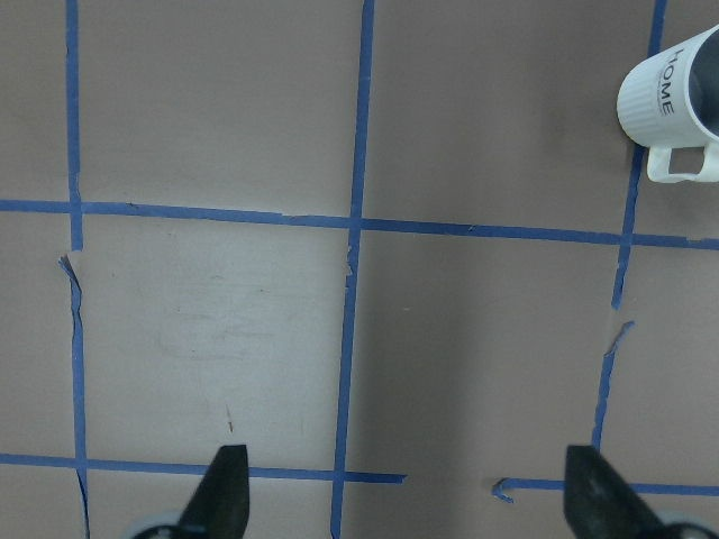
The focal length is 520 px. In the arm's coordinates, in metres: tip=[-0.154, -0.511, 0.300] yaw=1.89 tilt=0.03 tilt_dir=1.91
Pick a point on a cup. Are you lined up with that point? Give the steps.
Cup: pixel (667, 101)
Going straight down, the gripper lands at: (369, 297)
Gap right in the picture ≈ 0.213 m
Gap up in the picture ≈ 0.150 m
Picture right, in the arm's axes = (cos(yaw), sin(yaw)) = (cos(1.89), sin(1.89)) = (-0.314, 0.949)
Picture up, in the arm's axes = (-sin(yaw), cos(yaw)) = (-0.949, -0.314)
Move = gap right × picture right + gap up × picture up = 0.213 × (-0.314, 0.949) + 0.150 × (-0.949, -0.314) = (-0.209, 0.155) m
New position = tip + move = (-0.154, -0.511) + (-0.209, 0.155) = (-0.363, -0.356) m
Distance to move = √((-0.209)² + 0.155²) = 0.260 m
Lined up (within 0.02 m)? 0.260 ≥ 0.02, so no
